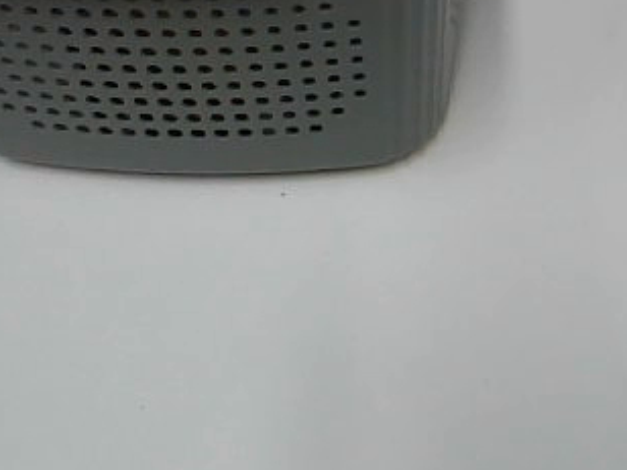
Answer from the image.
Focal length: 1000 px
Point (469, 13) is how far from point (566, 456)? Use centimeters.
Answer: About 23.7 cm.
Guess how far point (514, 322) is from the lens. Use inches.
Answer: About 15.9 in.
